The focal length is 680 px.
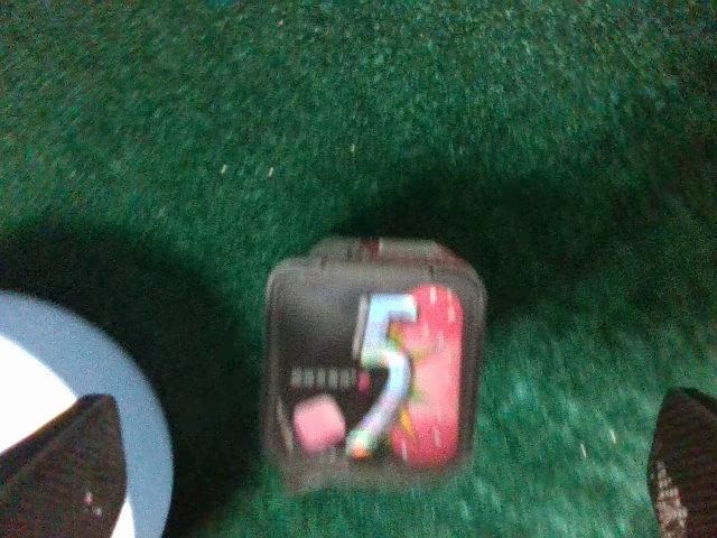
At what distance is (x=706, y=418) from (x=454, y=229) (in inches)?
4.44

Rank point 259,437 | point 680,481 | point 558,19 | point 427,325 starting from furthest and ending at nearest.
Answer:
point 259,437
point 558,19
point 427,325
point 680,481

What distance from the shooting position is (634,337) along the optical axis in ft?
0.677

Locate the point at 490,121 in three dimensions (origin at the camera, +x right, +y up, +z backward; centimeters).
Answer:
(3.8, 4.1, -19.7)

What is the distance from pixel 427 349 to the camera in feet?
0.419

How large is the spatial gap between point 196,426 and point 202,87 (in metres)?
0.103

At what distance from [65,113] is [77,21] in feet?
0.086

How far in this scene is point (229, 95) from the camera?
0.646 ft

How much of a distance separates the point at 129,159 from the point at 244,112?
3.7 centimetres

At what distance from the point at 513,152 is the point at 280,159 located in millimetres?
68

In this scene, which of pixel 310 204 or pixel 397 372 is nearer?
pixel 397 372

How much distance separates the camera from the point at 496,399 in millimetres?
211

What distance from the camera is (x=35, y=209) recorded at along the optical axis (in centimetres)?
20.4

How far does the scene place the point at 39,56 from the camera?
0.646 feet

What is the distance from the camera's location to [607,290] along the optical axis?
8.02 inches

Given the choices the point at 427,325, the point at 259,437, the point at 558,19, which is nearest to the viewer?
the point at 427,325

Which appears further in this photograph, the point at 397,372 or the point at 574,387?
the point at 574,387

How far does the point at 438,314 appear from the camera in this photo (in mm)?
127

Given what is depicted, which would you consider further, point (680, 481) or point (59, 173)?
point (59, 173)

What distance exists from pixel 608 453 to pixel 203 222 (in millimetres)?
143

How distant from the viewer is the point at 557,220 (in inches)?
7.90

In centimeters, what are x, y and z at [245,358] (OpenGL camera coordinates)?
(-3.4, -2.8, -21.0)

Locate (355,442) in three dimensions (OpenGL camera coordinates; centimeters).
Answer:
(0.0, -3.4, -13.1)
